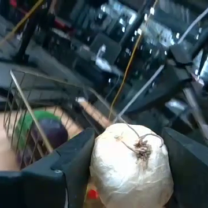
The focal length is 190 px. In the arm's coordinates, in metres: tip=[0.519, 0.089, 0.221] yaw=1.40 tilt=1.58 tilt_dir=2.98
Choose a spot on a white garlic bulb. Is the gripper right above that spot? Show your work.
White garlic bulb: pixel (133, 165)
Where the gripper would land: (128, 138)
Offset right in the image ≈ 0.002 m
Offset up in the image ≈ -0.020 m
Image right, in the arm's axes = (cos(yaw), sin(yaw)) = (cos(1.40), sin(1.40)) = (0.170, 0.985)
Image up, in the arm's axes = (-sin(yaw), cos(yaw)) = (-0.985, 0.170)
Move = offset right * image right + offset up * image up = 0.002 * (0.170, 0.985) + (-0.020) * (-0.985, 0.170) = (0.020, -0.001) m
New position = tip + move = (0.519, 0.089) + (0.020, -0.001) = (0.539, 0.088) m
Length of the move = sqrt(0.020^2 + (-0.001)^2) = 0.02002 m
Lined up (within 0.02 m)? 0.02002 >= 0.02, so no
